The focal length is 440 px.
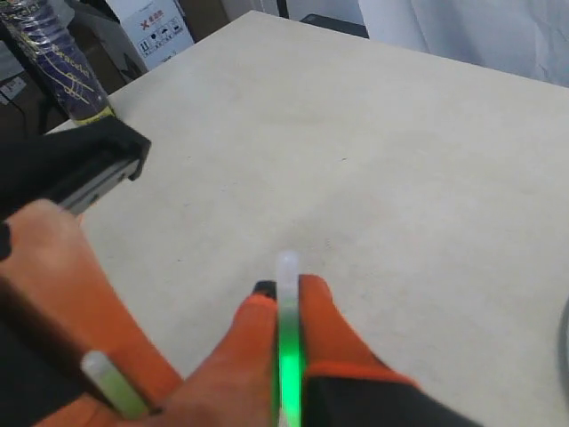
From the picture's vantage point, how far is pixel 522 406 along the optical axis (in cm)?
25.7

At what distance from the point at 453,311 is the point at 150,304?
0.25m

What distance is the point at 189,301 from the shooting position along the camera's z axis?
38.6 cm

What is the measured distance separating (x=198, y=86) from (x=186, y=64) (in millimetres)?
88

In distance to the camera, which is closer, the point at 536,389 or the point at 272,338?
the point at 272,338

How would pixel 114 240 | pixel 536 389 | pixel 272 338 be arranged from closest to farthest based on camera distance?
pixel 272 338, pixel 536 389, pixel 114 240

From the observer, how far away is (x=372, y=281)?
0.34 m

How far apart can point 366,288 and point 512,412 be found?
0.12m

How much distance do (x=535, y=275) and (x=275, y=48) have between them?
1.582ft

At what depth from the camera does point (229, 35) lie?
0.74 m

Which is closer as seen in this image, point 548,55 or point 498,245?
point 498,245

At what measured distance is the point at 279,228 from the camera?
40.2 centimetres

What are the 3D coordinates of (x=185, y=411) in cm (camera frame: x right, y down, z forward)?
(-1.4, 3.0, 6.2)

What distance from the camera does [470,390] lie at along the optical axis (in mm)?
269

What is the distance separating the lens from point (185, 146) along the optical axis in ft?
1.78

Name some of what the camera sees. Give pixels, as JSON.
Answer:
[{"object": "stick", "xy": [286, 355]}]

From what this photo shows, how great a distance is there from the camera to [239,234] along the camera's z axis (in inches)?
16.33

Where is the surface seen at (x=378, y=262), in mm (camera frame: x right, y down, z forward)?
(75, 55, 347)
